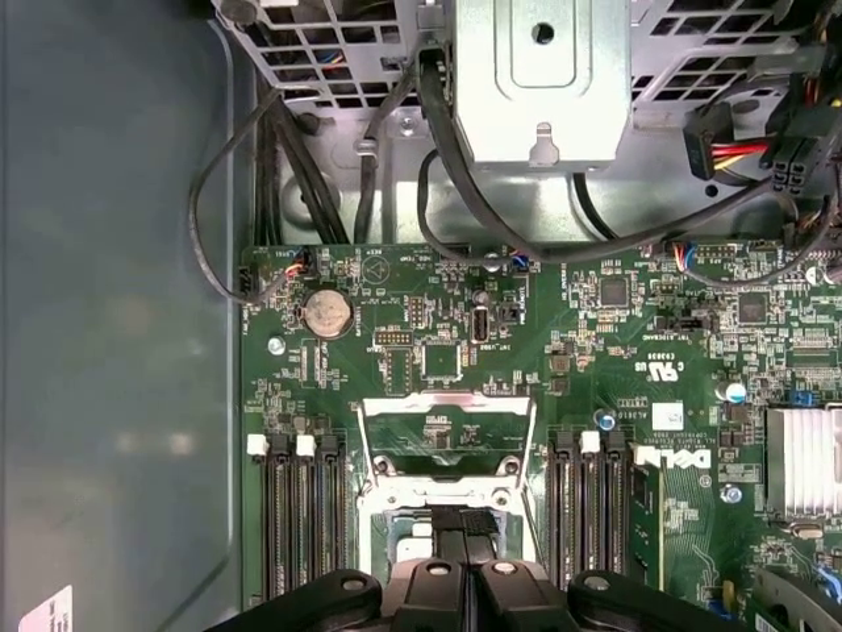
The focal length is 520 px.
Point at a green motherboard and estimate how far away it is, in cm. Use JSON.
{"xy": [588, 402], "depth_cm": 22.2}
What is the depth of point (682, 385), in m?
0.22
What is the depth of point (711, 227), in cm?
22.9
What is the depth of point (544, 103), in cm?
14.3
